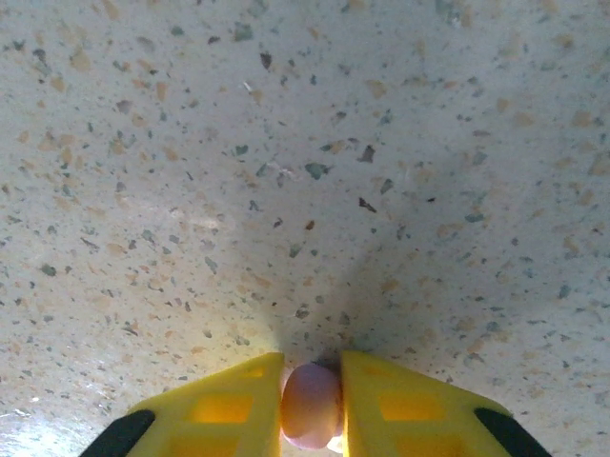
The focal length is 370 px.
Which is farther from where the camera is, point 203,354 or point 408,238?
point 203,354

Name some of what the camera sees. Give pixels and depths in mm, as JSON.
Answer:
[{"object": "table", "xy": [287, 143], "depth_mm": 69}]

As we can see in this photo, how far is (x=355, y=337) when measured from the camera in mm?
88

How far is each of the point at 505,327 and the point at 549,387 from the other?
0.022 m

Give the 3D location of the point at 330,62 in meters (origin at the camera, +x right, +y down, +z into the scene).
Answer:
(0.004, -0.029, 0.062)

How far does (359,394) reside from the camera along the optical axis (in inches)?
2.68

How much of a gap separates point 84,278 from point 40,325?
0.079 ft

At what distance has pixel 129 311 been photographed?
0.306 ft

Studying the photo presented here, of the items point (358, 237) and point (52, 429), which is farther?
point (52, 429)

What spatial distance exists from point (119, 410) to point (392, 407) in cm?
8.6

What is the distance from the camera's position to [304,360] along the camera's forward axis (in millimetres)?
94

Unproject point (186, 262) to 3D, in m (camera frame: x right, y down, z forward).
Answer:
(-0.027, 0.007, 0.084)

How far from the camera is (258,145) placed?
7.0 centimetres

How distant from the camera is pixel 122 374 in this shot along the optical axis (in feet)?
0.342

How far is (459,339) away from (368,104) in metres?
0.057

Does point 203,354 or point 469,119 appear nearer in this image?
point 469,119

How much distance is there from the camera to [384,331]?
3.41 inches

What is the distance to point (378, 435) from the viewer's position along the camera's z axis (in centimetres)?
5.6
